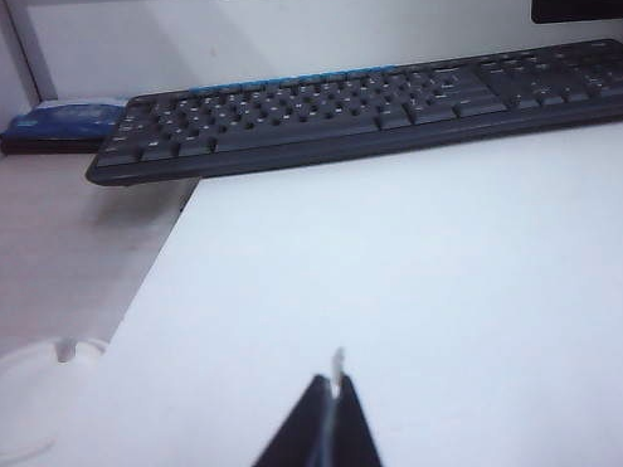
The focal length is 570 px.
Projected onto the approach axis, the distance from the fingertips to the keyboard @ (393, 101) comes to 33.9 centimetres.
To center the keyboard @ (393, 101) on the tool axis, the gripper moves 0.8 centimetres right and 8.8 centimetres down.
